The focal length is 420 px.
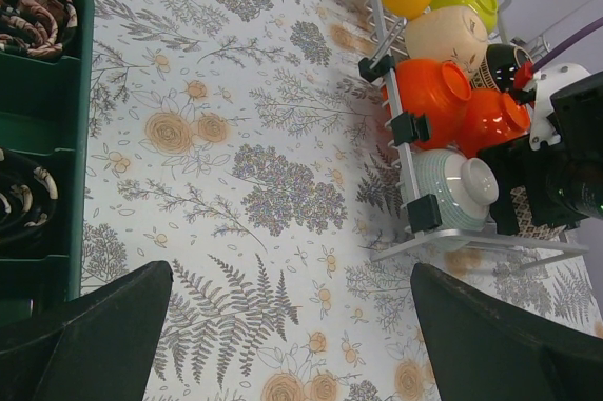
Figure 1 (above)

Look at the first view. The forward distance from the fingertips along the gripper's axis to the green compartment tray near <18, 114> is 6 inches.
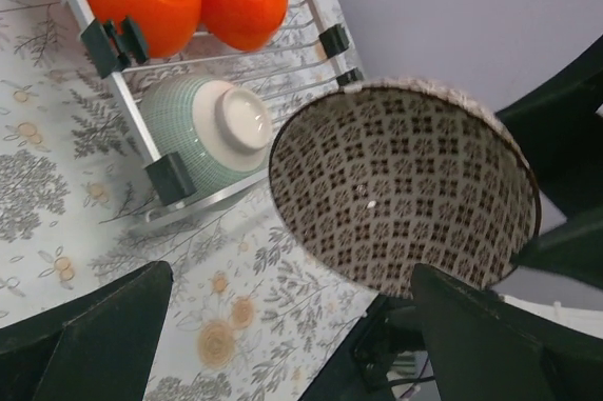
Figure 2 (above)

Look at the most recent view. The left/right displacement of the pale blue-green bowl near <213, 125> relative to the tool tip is 2 inches to the left.
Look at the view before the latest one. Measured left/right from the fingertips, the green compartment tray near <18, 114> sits 7 inches to the left.
